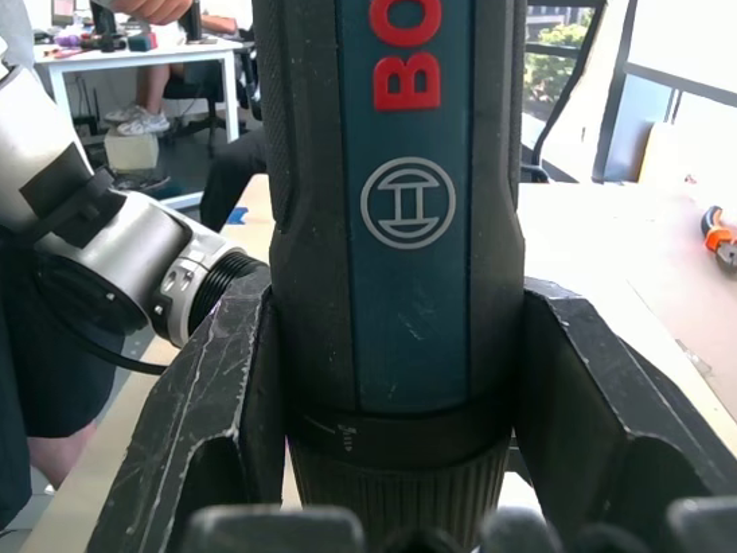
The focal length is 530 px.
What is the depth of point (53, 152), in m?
0.251
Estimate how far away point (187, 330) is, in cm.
26.4
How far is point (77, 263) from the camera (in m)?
0.254
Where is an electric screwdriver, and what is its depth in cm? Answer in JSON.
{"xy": [389, 22], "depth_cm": 6.1}
